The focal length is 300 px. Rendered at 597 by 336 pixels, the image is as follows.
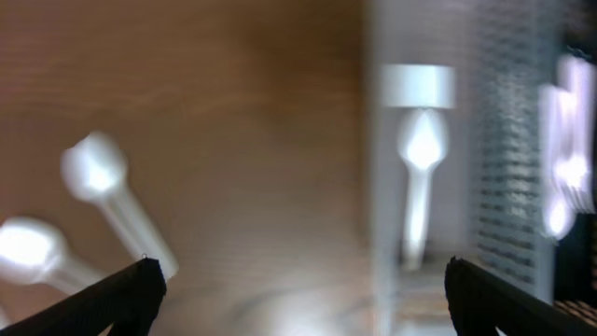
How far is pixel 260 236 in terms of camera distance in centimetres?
31.2

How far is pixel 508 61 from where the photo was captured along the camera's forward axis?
0.964 feet

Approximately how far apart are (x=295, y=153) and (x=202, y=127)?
0.099 metres

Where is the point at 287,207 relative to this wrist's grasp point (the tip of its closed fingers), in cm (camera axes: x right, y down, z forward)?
(-1.2, 0.6, 21.8)

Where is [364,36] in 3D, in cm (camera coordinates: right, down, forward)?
(6.7, -13.9, 31.9)

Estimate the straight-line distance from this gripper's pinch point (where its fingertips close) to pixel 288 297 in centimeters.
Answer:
23.8

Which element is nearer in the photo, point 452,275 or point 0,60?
point 452,275

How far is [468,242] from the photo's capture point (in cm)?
31.5

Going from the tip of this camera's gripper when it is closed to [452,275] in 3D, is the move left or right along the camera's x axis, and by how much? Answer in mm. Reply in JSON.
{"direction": "right", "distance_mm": 47}

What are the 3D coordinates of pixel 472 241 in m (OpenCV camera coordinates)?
(0.176, 0.074, 0.308)

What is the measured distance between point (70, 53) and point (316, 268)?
0.338 meters

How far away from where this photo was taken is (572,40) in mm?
310

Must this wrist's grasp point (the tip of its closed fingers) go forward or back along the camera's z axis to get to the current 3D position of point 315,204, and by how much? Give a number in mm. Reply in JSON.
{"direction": "forward", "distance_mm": 219}

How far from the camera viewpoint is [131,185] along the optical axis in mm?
308

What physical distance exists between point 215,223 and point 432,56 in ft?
0.941

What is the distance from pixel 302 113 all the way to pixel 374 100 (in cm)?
7.7

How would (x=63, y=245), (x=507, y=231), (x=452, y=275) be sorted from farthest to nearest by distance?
1. (x=63, y=245)
2. (x=507, y=231)
3. (x=452, y=275)

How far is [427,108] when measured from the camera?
1.046 feet

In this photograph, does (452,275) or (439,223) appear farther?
(439,223)

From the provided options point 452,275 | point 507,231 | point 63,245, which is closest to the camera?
point 452,275

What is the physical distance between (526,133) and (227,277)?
0.323 m

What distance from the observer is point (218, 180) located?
1.022ft

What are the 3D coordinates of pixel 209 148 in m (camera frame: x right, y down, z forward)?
(-0.094, -0.021, 0.312)

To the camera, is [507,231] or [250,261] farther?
[250,261]

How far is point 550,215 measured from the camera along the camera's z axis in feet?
1.017

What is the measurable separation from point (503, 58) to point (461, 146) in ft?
0.303

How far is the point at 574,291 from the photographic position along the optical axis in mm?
309
